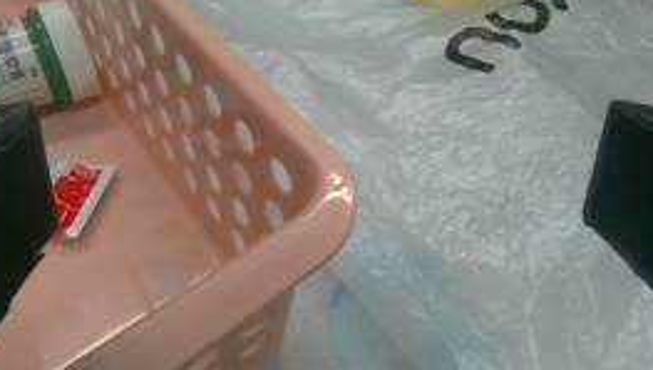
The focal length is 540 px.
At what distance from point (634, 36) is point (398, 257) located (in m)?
0.200

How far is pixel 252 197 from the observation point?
144 mm

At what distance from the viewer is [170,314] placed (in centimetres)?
8.9

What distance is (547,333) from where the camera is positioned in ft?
0.617

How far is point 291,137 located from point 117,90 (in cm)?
12.0

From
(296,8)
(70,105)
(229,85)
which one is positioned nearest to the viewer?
(229,85)

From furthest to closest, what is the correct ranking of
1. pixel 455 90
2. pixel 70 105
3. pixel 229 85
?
pixel 455 90 > pixel 70 105 > pixel 229 85

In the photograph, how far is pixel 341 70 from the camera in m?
0.256

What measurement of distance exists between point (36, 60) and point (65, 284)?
0.083 m

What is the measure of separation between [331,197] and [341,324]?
8.5 cm

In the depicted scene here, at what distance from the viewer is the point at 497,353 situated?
18.2 centimetres

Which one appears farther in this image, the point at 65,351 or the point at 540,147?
the point at 540,147

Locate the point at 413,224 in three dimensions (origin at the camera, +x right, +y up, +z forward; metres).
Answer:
(0.032, -0.015, 0.208)

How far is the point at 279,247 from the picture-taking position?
0.100 meters

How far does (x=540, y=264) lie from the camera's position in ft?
0.668

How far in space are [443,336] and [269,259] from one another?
0.340 ft

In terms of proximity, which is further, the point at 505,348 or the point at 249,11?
the point at 249,11

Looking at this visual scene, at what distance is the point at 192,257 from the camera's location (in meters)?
0.186

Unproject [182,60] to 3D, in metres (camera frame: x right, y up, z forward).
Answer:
(-0.040, 0.034, 0.144)

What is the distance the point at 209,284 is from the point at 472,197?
148mm

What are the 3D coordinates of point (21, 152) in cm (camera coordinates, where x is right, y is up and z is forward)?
(-4.3, 0.4, 7.2)

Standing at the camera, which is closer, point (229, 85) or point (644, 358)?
point (229, 85)

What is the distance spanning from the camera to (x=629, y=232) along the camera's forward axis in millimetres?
81
